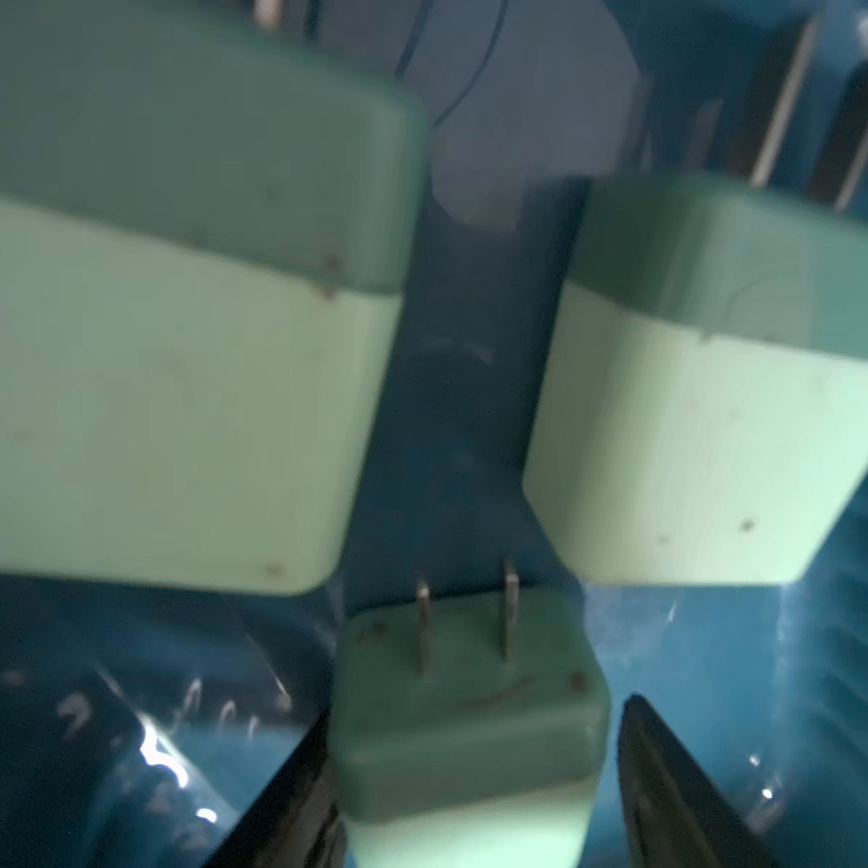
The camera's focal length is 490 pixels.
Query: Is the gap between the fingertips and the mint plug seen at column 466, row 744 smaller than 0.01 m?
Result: no
